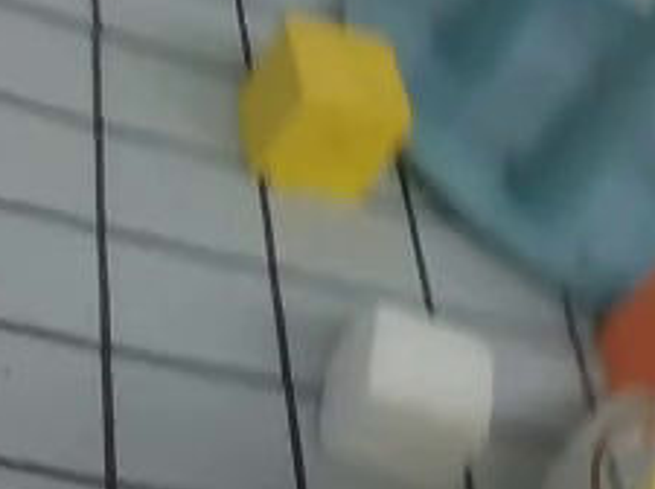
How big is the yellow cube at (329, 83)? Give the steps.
Real span ≈ 4.8 cm
Edges: (311, 191), (340, 24)
Span in the image = √((340 − 311)² + (191 − 24)²) = 169 px
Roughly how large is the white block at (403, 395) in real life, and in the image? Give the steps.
Real span ≈ 4.4 cm
Edges: (327, 367), (488, 427)
Span in the image = √((488 − 327)² + (427 − 367)²) = 172 px
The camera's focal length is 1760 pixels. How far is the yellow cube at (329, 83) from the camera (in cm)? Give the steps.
Depth = focal length × real span ÷ span in the image = 1760 × 4.8 ÷ 169 = 50.0 cm
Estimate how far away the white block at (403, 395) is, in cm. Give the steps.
Depth = focal length × real span ÷ span in the image = 1760 × 4.4 ÷ 172 = 45.0 cm
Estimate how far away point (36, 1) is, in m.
0.504
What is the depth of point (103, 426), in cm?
40.6
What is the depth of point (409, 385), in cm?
42.2
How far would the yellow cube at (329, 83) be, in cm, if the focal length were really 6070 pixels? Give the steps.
Depth = focal length × real span ÷ span in the image = 6070 × 4.8 ÷ 169 = 172.4 cm
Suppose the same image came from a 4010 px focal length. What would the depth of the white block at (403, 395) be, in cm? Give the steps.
Depth = focal length × real span ÷ span in the image = 4010 × 4.4 ÷ 172 = 102.6 cm
